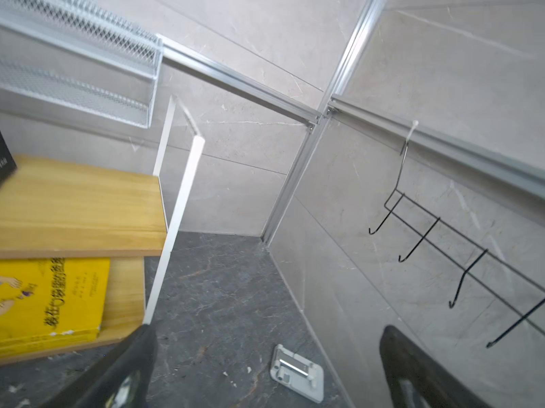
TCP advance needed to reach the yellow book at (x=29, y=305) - 17.2 cm
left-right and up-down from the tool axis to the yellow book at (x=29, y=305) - left: 33.5 cm / down: 17.9 cm
